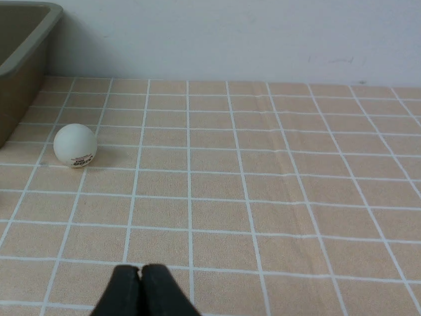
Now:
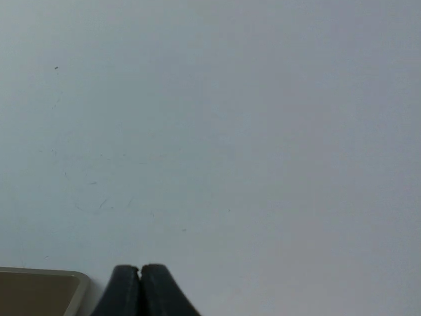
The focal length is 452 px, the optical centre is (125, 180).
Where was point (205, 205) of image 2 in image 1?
out of view
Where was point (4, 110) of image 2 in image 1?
out of view
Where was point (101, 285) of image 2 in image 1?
[79, 21]
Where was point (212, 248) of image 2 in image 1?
out of view
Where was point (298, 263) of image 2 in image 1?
out of view
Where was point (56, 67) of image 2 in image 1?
out of view
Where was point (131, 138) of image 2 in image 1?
out of view
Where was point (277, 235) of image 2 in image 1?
out of view
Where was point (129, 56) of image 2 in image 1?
out of view
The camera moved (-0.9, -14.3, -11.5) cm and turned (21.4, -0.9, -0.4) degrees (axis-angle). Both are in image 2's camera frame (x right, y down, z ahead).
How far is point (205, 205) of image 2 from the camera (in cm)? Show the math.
Match in image 1: out of view, so can't triangulate
Depth by eye ≈ 64.1 cm
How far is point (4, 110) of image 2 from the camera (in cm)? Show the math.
Match in image 1: out of view, so can't triangulate
Depth by eye ≈ 65.0 cm
